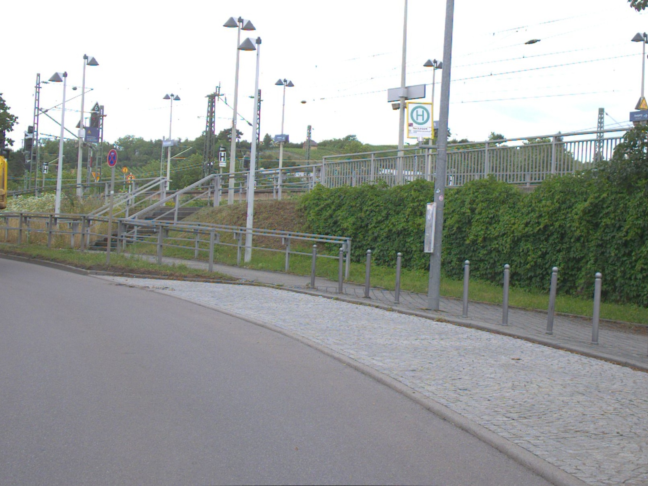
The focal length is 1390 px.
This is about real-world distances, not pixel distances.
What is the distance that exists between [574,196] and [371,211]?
760 centimetres

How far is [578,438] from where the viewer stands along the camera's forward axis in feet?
32.0

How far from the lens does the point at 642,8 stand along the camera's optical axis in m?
24.4

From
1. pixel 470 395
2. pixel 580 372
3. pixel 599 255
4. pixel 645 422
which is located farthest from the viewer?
pixel 599 255

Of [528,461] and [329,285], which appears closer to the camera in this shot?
[528,461]

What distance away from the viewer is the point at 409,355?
15.5 meters

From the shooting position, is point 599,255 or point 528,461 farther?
point 599,255

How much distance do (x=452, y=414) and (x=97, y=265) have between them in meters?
22.7

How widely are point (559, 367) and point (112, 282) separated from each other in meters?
16.1

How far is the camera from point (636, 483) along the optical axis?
8169mm

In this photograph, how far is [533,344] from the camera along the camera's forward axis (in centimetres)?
1737

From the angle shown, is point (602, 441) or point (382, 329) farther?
point (382, 329)

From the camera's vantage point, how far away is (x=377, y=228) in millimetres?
37495

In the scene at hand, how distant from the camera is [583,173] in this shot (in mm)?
31703

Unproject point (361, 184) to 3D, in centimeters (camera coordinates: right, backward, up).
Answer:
(106, -3908, 165)

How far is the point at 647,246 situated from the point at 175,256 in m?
14.1

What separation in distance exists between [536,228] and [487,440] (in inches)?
901

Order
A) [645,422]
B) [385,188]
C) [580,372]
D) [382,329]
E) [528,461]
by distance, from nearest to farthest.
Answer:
[528,461], [645,422], [580,372], [382,329], [385,188]

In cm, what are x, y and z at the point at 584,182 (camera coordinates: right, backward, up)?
(588, -3142, 135)

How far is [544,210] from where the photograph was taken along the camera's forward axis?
105 ft

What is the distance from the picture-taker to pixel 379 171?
3856 cm

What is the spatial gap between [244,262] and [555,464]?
28535mm

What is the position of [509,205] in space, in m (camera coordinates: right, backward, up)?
(4.45, -33.27, 0.89)
